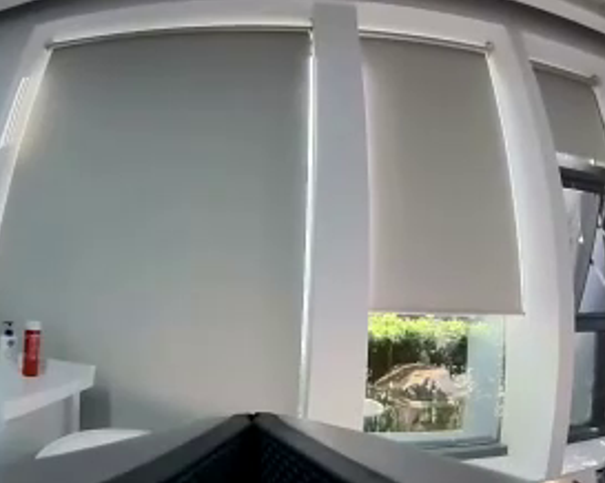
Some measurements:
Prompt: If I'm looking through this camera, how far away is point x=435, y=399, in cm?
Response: Around 152 cm.

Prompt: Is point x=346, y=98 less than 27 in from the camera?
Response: No.

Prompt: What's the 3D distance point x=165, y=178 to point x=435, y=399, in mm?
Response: Around 1655 mm.

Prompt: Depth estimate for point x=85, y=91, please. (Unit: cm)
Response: Around 147 cm.

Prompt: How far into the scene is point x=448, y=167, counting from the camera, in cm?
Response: Around 154 cm.

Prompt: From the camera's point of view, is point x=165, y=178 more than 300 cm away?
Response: No.

